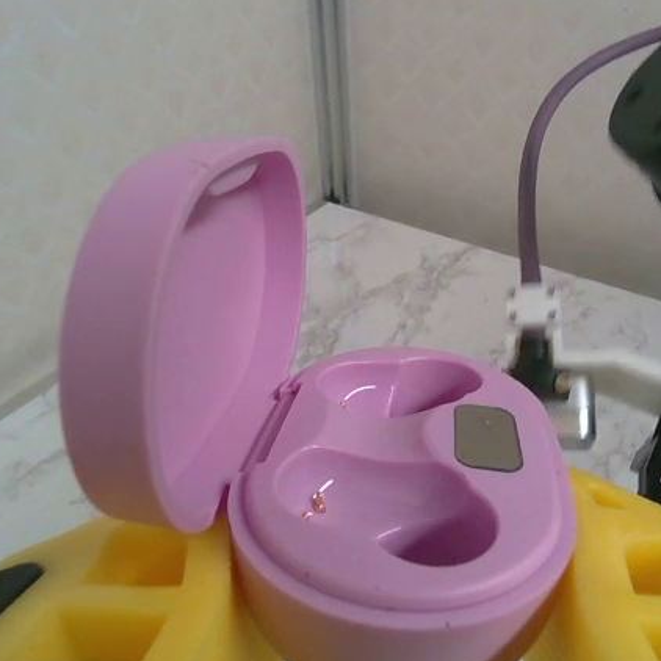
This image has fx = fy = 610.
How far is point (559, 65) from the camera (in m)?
0.678
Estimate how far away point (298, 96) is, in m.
0.805
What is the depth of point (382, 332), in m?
0.641
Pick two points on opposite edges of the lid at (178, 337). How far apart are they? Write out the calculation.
Real size ≈ 3.9 cm
Edges: (151, 522), (208, 139)
Apparent size = √((208 − 151)² + (522 − 139)²) = 387 px
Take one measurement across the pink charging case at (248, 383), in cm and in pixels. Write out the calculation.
Real size ≈ 5.8 cm
Edges: (91, 222), (517, 658)
Apparent size = √((517 − 91)² + (658 − 222)²) = 610 px
